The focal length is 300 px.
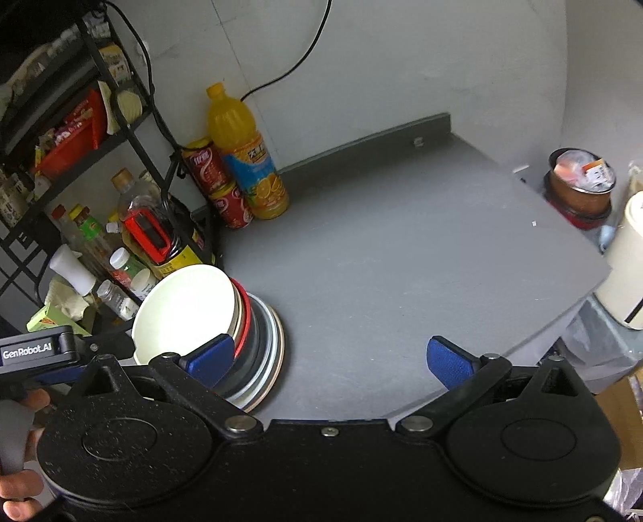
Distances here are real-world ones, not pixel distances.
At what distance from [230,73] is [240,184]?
212mm

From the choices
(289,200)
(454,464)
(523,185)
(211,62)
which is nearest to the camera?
(454,464)

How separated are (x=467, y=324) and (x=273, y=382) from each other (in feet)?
0.809

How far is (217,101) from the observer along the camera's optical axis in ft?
1.351

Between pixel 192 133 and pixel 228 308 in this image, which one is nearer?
pixel 228 308

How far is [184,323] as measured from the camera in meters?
0.351

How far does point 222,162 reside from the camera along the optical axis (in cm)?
50.7

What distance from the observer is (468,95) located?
58.4 centimetres

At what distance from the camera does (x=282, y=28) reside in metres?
0.400

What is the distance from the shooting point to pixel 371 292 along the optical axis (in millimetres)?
407

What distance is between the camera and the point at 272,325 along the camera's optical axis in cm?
36.9

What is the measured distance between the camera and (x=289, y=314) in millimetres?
420

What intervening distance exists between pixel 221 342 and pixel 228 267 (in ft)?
1.422

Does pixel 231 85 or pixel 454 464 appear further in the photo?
pixel 231 85

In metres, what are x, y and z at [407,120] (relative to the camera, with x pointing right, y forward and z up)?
(0.167, 0.600, 0.319)

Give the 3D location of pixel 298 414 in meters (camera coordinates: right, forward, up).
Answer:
(-0.040, 0.321, -0.181)

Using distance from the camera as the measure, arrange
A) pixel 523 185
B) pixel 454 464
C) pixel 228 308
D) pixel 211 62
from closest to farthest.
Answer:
pixel 454 464 → pixel 228 308 → pixel 211 62 → pixel 523 185

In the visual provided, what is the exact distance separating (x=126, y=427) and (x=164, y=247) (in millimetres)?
446

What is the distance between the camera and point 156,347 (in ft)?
1.030

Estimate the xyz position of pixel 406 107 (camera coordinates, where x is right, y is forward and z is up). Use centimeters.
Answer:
(16.3, 57.7, 34.1)

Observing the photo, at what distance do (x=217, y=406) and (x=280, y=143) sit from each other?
0.578 m

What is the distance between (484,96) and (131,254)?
2.812ft
